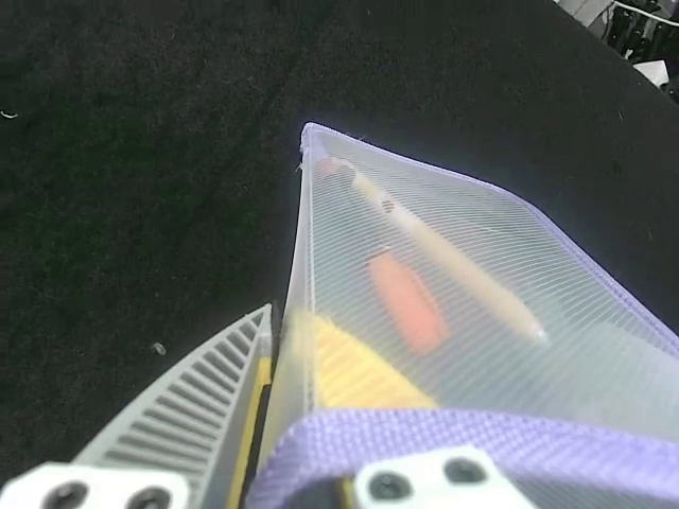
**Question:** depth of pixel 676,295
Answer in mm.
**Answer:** 304

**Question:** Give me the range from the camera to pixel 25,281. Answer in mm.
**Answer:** 212

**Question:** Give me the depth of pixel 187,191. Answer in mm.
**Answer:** 232

